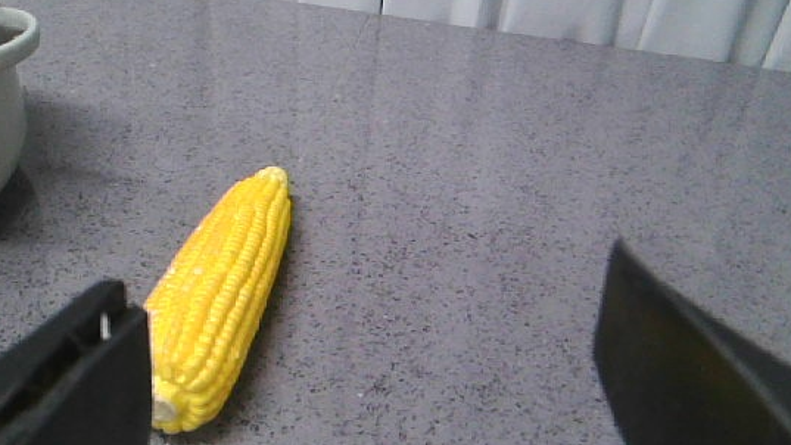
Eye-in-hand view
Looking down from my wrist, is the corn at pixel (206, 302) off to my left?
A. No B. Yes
B
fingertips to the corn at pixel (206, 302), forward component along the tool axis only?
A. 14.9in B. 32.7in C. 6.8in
C
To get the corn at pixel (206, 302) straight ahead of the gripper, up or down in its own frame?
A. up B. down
B
